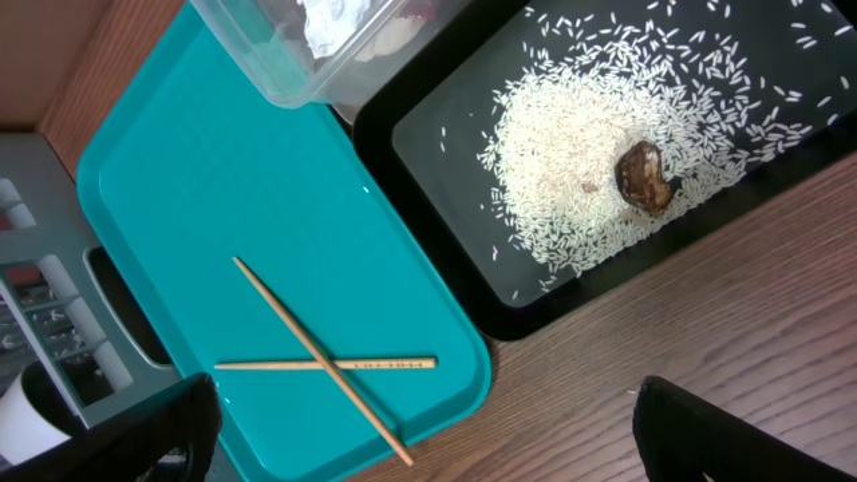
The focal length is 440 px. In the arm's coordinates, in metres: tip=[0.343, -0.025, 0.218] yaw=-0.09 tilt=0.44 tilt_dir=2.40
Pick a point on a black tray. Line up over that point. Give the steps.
Black tray: pixel (411, 185)
Going straight down, the gripper lands at: (539, 240)
Error right in the image ≈ -0.096 m
Error up in the image ≈ 0.036 m
Image right, in the arm's axes = (cos(yaw), sin(yaw)) = (cos(-0.09), sin(-0.09)) = (0.996, -0.090)
Image up, in the arm's axes = (-sin(yaw), cos(yaw)) = (0.090, 0.996)
Move = error right × image right + error up × image up = -0.096 × (0.996, -0.090) + 0.036 × (0.090, 0.996) = (-0.092, 0.044) m
Goal = tip + move = (0.343, -0.025) + (-0.092, 0.044) = (0.251, 0.019) m
Distance to move = √((-0.092)² + 0.044²) = 0.102 m
Lined up already (within 0.02 m)? 0.102 ≥ 0.02, so no
